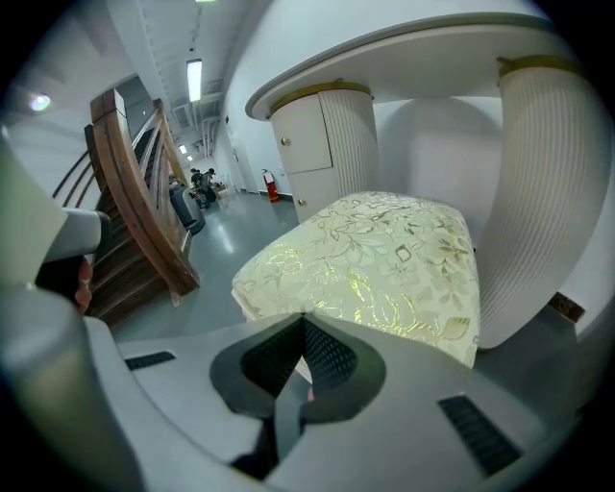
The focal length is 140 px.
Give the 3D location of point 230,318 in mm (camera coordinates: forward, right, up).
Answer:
(680, -410, -415)

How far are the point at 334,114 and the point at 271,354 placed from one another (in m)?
0.574

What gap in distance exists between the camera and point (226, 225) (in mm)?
1711

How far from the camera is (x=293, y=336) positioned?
0.089 meters

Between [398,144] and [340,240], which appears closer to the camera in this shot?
[340,240]

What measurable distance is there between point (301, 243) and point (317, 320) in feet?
0.409

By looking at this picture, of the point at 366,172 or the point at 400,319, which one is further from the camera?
the point at 366,172

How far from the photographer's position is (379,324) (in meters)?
0.106

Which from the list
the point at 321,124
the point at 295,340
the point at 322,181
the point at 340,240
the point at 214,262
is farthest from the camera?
the point at 214,262

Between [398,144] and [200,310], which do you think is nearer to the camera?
[398,144]

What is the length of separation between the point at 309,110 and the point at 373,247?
1.629ft

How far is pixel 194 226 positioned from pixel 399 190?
248.4 centimetres

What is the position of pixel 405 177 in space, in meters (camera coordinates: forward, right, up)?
(0.626, 0.508, 0.332)

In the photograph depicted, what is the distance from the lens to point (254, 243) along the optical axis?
124.1cm

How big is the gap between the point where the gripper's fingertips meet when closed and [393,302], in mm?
86

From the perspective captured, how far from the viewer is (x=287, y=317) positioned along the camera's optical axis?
99mm

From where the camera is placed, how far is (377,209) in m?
0.215

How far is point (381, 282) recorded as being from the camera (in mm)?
130

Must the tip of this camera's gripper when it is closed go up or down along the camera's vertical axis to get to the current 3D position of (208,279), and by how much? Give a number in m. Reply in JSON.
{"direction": "down", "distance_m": 0.233}

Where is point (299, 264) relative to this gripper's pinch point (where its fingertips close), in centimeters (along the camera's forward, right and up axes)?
(7.2, -0.1, 2.5)

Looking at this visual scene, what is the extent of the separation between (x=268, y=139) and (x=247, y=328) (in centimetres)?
222.2

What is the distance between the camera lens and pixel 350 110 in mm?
365

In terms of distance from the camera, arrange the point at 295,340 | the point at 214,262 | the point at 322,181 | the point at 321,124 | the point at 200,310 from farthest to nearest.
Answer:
the point at 214,262 → the point at 200,310 → the point at 322,181 → the point at 321,124 → the point at 295,340

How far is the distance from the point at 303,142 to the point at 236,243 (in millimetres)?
1125

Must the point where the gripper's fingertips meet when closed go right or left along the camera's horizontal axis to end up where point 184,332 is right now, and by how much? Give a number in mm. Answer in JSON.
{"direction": "left", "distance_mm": 697}

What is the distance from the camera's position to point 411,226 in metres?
0.166

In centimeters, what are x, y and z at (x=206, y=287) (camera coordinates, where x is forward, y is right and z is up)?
(89.9, -71.8, -33.1)
